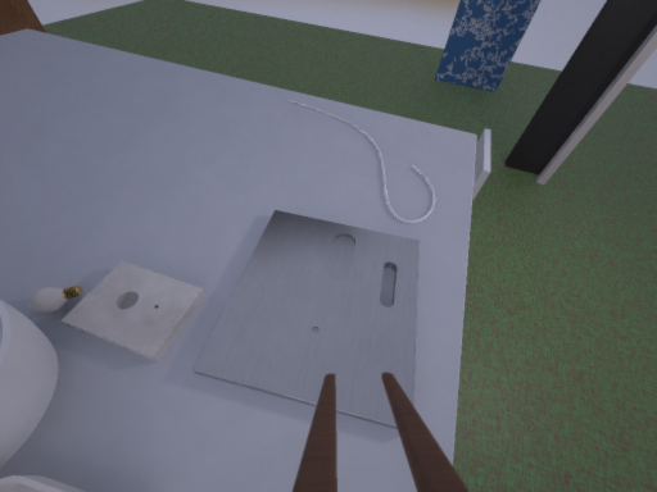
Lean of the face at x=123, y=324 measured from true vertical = 90 degrees
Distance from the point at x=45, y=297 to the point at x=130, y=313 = 80 millimeters
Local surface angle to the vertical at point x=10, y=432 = 9 degrees
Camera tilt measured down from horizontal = 51 degrees
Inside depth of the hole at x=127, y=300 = 9 millimeters
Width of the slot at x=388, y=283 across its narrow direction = 16 millimeters
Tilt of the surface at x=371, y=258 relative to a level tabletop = 0 degrees
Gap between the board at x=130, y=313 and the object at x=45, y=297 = 8 millimeters
